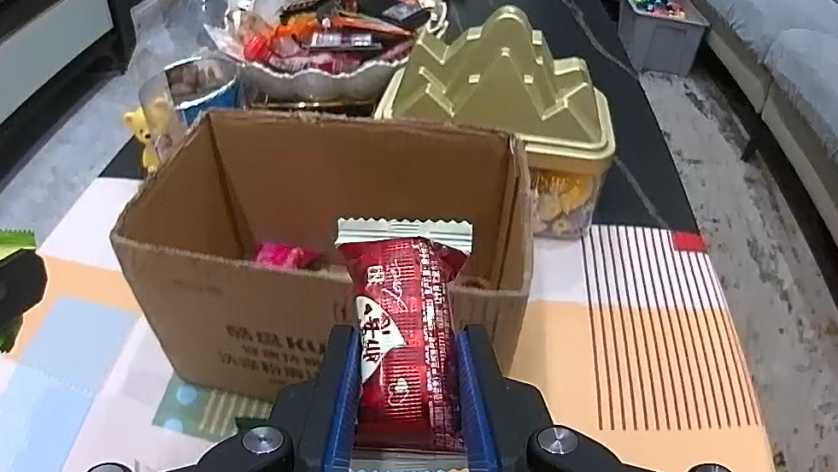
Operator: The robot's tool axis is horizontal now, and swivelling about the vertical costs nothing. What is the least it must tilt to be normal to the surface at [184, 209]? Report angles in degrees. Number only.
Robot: 1
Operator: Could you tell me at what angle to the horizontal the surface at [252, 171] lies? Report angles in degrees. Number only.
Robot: 88
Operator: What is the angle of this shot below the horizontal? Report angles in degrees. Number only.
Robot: 45
